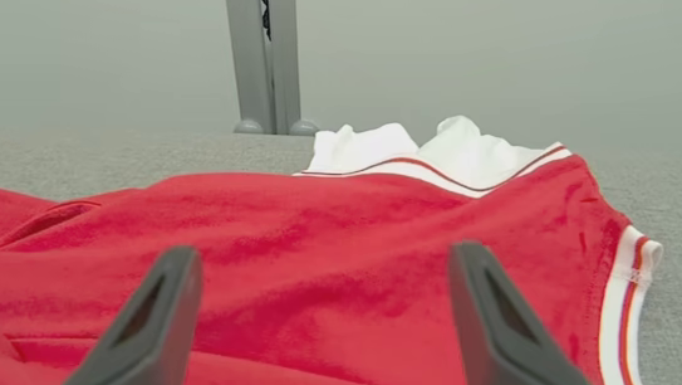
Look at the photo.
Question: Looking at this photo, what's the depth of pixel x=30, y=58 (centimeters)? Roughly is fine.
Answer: Close to 76 cm.

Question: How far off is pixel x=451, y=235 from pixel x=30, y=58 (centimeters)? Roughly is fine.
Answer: ~68 cm

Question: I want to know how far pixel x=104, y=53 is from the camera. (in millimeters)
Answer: Depth: 744 mm.

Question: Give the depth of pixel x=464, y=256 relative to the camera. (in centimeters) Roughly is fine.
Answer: Pixel x=464, y=256 sits about 10 cm away.

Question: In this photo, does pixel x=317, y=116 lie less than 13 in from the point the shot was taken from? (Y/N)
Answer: N

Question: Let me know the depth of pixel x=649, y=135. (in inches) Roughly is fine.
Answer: The camera is 28 in from pixel x=649, y=135.

